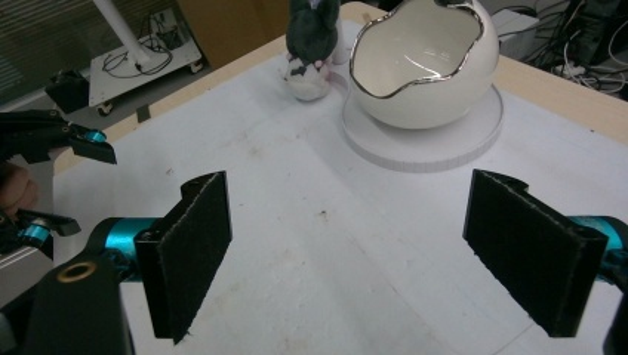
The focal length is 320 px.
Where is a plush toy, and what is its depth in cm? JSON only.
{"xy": [310, 33], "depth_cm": 35.8}
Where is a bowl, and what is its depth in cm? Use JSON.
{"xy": [425, 49], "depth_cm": 34.0}
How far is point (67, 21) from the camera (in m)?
2.118
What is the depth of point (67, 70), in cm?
197.0
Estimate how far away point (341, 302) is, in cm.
24.4
